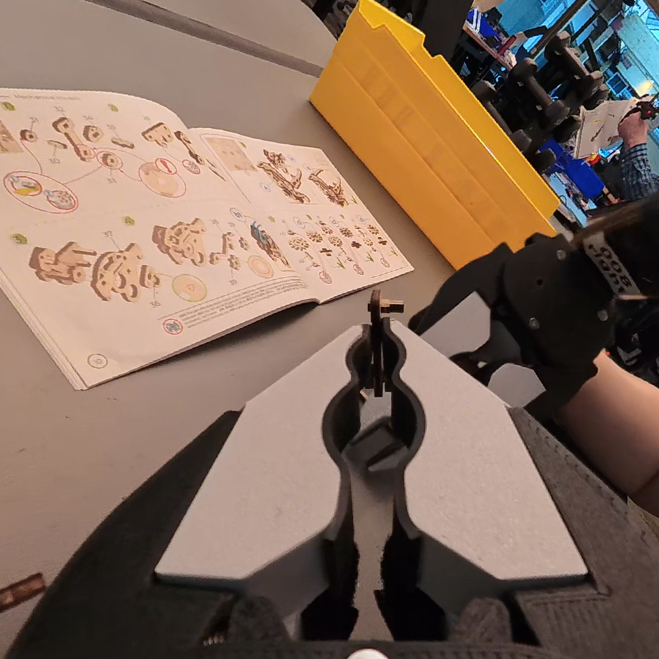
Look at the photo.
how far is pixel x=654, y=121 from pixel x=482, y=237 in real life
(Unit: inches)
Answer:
107.2
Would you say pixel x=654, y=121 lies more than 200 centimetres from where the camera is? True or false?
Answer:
True
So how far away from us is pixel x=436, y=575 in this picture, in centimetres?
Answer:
6.6
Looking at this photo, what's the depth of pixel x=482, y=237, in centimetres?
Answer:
45.1
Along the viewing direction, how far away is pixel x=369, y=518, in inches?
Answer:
8.3
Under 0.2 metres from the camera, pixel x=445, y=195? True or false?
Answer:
False
